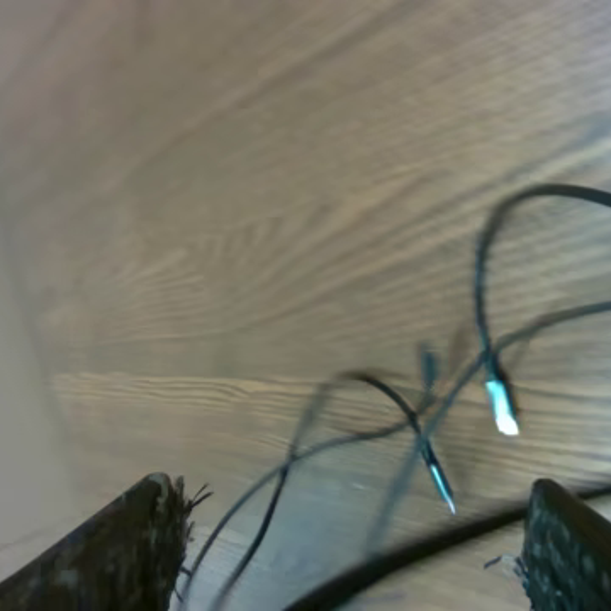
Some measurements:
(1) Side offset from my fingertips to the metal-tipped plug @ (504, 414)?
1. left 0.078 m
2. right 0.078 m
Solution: 2. right 0.078 m
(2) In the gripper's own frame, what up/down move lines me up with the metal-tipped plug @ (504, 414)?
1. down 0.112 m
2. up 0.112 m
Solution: 1. down 0.112 m
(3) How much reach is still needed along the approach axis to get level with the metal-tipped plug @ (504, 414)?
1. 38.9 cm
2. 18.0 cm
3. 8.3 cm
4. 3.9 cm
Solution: 2. 18.0 cm
